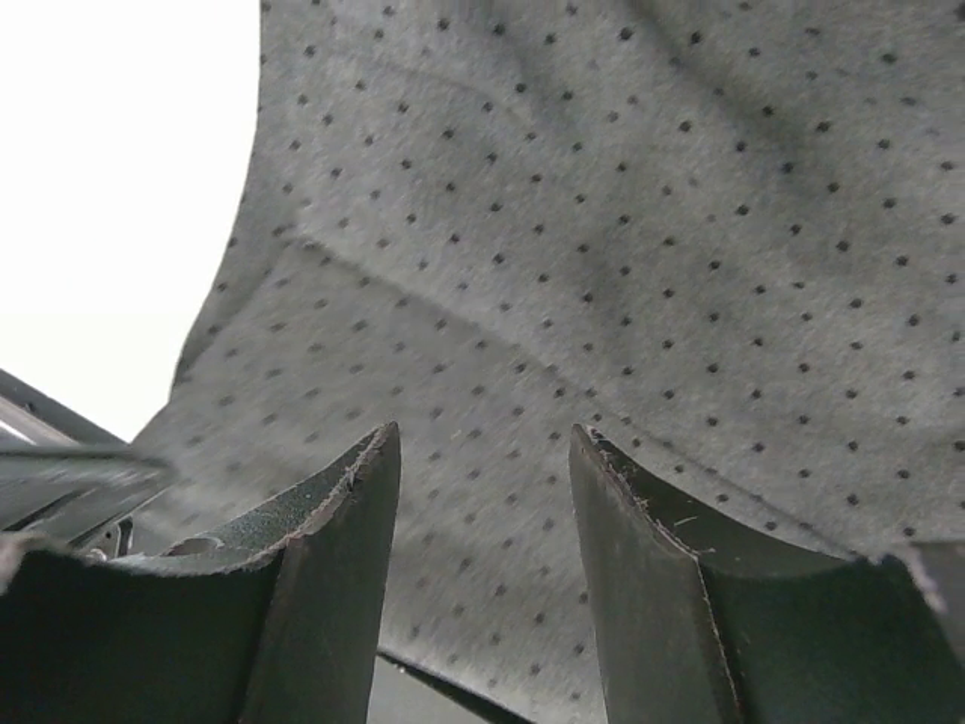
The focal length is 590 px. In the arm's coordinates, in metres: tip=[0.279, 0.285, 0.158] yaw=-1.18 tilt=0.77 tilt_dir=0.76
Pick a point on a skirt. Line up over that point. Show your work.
Skirt: pixel (603, 227)
Spot straight below the gripper: (579, 349)
Error right in the image ~ 0.010 m
Error up in the image ~ 0.054 m
Image right, in the arm's axes = (cos(yaw), sin(yaw)) = (cos(-1.18), sin(-1.18)) = (0.381, -0.925)
Image up, in the arm's axes = (-sin(yaw), cos(yaw)) = (0.925, 0.381)
Move = error right * image right + error up * image up = 0.010 * (0.381, -0.925) + 0.054 * (0.925, 0.381) = (0.054, 0.011) m
Target = tip + move = (0.279, 0.285) + (0.054, 0.011) = (0.333, 0.296) m
Distance to move = sqrt(0.054**2 + 0.011**2) = 0.055 m
Lined up to begin with (within 0.02 m)? 0.055 >= 0.02, so no
